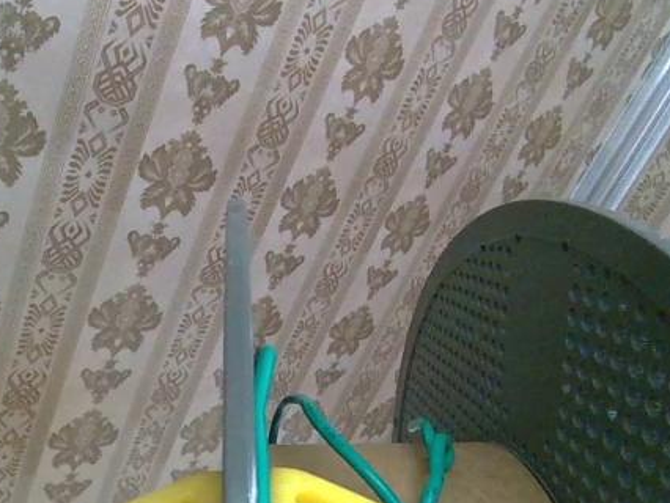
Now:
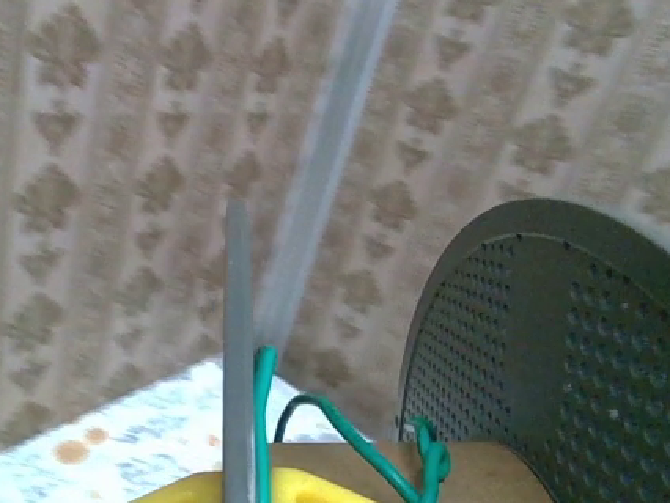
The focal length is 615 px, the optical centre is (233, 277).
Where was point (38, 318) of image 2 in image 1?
[212, 426]
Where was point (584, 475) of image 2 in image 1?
on the gripper
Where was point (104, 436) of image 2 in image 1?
out of view
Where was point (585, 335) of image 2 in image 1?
on the gripper
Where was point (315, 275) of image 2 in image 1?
hidden
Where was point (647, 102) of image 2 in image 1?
out of view
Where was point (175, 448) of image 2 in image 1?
out of view
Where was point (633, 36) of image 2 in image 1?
out of view
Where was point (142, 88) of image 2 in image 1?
[362, 244]
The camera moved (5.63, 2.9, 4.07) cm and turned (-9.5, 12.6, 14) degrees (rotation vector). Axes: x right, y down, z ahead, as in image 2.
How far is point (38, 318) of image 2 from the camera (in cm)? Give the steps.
Match in image 1: (212, 426)
Lens distortion: small
Without the rotation = (212, 426) rotated by (9.5, -12.6, -14) degrees = (102, 342)
Shift in x = 102 - 38 = 64 px
Pixels from centre = 102 - 233 = -131 px
Depth = (focal length * move right - pixels from centre * move ahead) / shift = (615 * 5.63 - (-131) * 4.07) / 64 = (3462.45 - (-533.17)) / 64 = 3995.62 / 64 = 62.4 cm
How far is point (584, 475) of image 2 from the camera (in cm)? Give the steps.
Match in image 1: it moves with the camera, so can't triangulate
Depth ~ 11.2 cm
